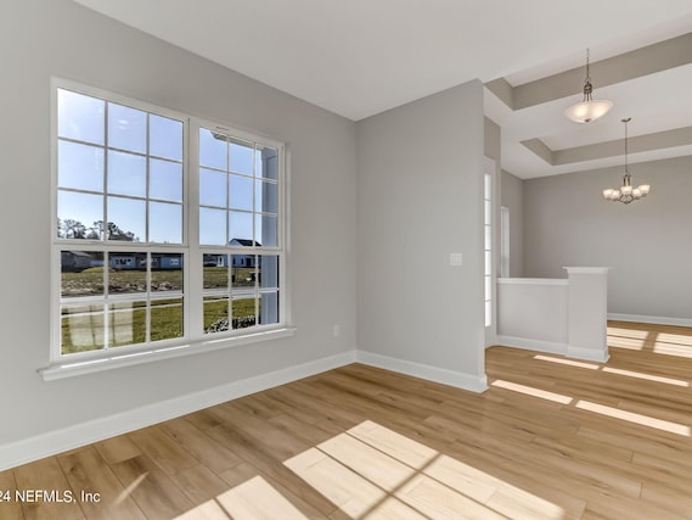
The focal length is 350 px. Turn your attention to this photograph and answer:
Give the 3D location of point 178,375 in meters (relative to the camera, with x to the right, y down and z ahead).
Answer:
(-1.29, 0.89, 2.77)

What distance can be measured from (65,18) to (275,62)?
4.57 ft

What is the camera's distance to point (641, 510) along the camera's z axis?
1639mm

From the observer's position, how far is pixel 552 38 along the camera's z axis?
8.73ft

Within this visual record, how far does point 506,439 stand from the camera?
7.68 ft

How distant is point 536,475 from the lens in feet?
6.33

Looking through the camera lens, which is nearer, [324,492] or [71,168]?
[324,492]

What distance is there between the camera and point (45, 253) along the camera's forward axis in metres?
2.23

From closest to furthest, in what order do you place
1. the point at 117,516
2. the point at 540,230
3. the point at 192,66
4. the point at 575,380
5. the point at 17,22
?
the point at 117,516 < the point at 17,22 < the point at 192,66 < the point at 575,380 < the point at 540,230

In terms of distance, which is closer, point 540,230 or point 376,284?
point 376,284

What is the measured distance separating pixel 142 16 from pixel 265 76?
101cm

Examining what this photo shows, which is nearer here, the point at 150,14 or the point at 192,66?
the point at 150,14

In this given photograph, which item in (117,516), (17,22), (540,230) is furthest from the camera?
(540,230)

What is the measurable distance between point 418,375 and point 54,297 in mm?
3085

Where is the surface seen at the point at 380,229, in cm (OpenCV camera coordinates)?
(39, -35, 403)

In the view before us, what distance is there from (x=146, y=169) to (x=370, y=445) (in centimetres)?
253

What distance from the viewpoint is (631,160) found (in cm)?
647

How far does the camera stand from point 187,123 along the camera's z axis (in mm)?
2890

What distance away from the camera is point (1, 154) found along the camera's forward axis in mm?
2101

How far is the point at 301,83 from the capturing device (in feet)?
11.0

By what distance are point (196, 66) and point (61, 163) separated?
127cm

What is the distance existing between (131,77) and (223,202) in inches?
42.4

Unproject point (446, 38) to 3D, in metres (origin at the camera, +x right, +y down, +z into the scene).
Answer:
(0.77, -1.68, 2.67)
